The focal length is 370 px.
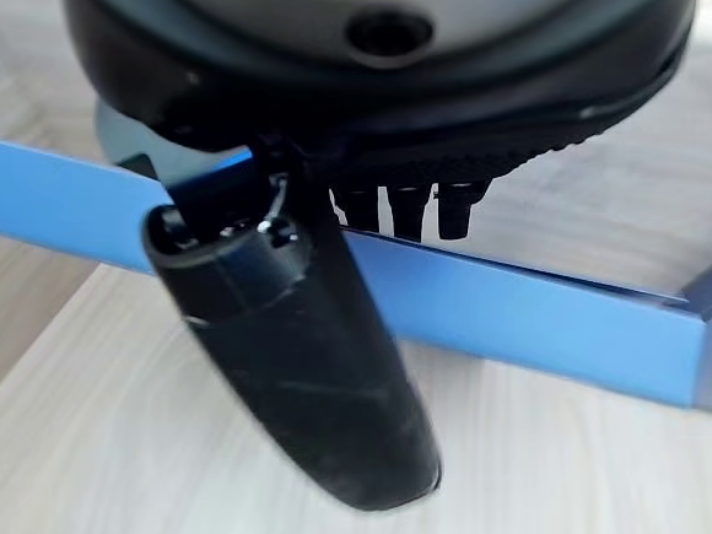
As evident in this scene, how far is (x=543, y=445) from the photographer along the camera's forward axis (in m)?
0.250

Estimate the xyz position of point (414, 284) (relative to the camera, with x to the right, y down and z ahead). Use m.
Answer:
(0.017, 0.005, 0.109)

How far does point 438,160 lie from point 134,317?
0.313 m

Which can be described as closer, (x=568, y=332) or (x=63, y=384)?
(x=568, y=332)

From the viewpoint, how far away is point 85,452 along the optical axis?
9.42 inches

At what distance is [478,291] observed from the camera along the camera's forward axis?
106 millimetres

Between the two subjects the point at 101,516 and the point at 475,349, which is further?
the point at 101,516

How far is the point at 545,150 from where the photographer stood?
62mm

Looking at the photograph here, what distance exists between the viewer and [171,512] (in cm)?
21.7

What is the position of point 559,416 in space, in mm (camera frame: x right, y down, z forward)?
(149, 110, 264)

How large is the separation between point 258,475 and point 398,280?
189mm

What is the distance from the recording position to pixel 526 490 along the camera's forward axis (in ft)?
0.760

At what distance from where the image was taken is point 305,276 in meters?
0.060

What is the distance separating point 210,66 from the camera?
48 mm

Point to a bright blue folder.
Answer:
[553, 327]

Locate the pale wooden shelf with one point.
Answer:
[588, 492]

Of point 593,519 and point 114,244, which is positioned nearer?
point 114,244

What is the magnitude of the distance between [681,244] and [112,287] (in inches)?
17.46

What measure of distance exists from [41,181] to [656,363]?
0.629 ft
